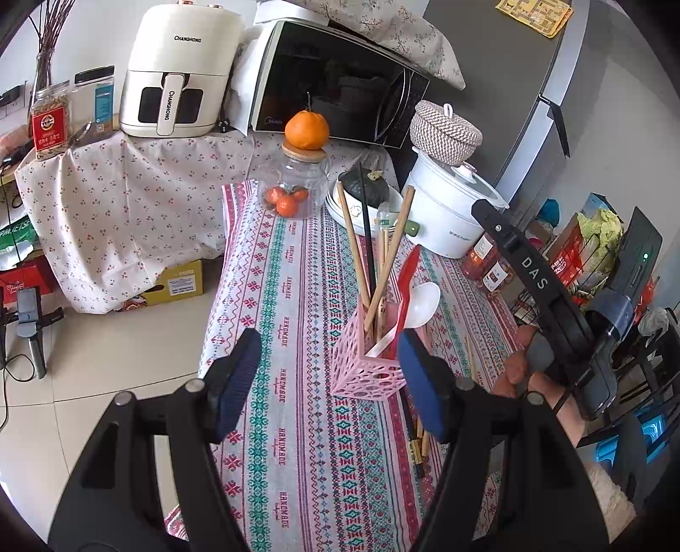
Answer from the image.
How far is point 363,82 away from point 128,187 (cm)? 56.2
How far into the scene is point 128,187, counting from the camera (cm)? 40.2
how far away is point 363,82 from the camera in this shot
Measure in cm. 48.7
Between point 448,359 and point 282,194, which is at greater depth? point 282,194
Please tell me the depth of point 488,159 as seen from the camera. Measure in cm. 63.6
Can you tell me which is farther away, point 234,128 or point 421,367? point 234,128
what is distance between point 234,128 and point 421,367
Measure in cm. 60.5
